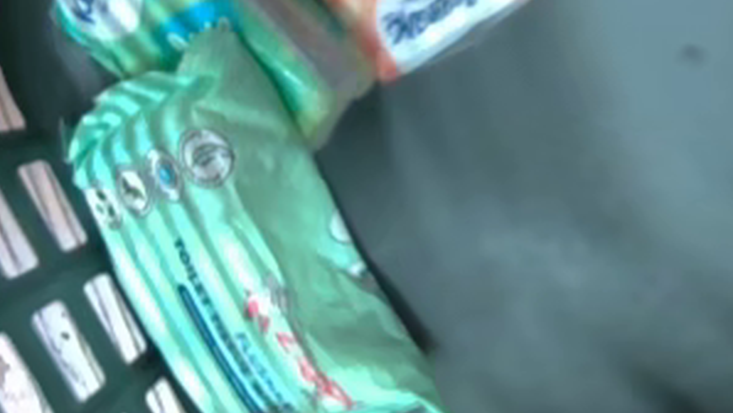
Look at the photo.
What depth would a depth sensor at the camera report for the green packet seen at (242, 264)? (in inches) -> About 8.0 inches
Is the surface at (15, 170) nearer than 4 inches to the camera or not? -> No
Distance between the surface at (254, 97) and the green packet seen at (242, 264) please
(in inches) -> About 1.6 inches
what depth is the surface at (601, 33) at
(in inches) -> About 8.9 inches
